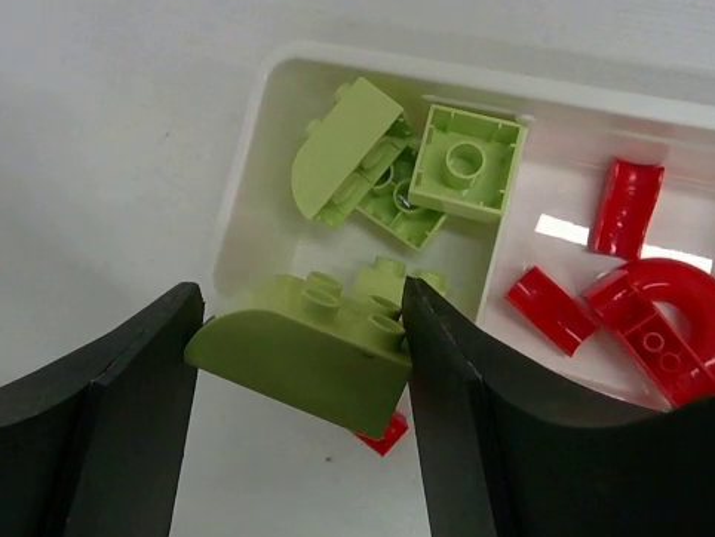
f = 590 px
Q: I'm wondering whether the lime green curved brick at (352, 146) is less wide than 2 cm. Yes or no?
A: No
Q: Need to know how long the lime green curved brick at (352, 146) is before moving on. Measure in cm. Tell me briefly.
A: Probably 4.6 cm.
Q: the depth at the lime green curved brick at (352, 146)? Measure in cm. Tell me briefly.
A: Somewhere near 19.0 cm.
